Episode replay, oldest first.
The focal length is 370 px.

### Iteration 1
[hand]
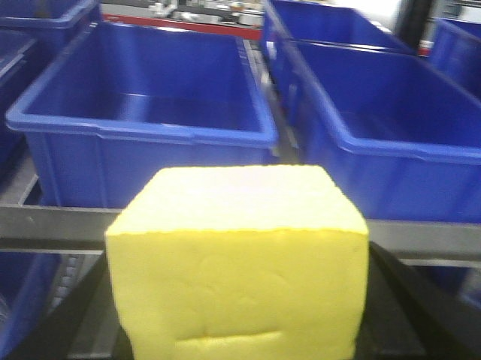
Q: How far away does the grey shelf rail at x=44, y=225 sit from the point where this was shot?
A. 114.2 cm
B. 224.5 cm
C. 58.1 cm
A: C
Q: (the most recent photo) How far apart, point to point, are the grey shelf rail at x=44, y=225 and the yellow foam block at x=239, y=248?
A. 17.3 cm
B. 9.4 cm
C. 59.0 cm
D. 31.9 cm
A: C

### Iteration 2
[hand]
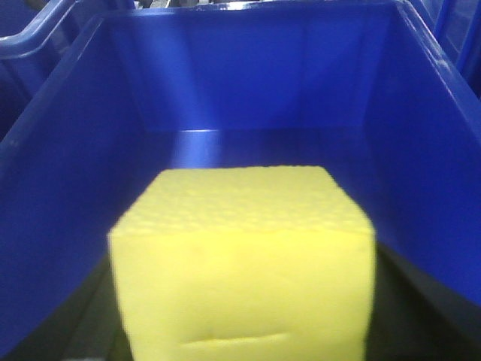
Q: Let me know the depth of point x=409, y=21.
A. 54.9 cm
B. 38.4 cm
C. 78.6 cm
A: B
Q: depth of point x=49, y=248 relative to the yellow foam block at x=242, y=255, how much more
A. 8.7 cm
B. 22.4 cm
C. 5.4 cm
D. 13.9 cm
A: B
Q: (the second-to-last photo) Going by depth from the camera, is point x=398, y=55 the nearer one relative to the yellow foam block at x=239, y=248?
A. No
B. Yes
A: A
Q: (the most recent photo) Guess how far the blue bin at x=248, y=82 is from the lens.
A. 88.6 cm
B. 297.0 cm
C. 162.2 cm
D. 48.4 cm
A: D
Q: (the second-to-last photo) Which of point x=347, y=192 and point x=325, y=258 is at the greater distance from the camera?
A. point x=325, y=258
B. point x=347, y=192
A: B
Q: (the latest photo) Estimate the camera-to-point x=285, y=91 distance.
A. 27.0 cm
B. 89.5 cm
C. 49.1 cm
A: C
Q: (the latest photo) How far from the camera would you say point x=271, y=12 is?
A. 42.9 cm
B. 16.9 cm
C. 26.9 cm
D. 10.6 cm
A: A
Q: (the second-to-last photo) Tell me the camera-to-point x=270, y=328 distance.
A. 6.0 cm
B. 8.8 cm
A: B
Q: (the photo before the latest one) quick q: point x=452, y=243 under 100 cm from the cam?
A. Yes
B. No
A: A
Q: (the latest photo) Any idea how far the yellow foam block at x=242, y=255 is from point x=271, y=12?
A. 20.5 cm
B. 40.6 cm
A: B
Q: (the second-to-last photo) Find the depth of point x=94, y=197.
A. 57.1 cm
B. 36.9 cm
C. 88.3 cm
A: A
